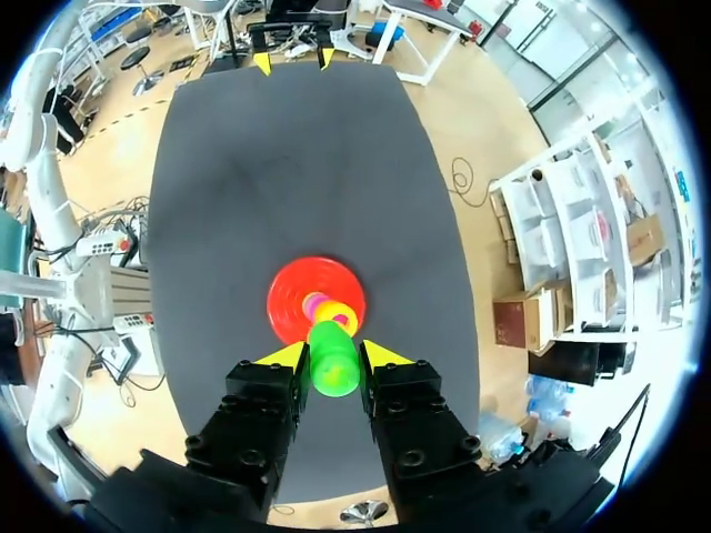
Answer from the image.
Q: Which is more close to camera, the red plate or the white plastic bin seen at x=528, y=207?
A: red plate
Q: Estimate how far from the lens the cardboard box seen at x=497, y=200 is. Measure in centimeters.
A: 145.8
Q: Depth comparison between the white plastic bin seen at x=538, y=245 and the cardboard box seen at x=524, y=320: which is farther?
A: white plastic bin
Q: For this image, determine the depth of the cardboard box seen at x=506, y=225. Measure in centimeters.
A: 143.8
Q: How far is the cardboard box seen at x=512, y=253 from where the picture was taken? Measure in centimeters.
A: 140.7
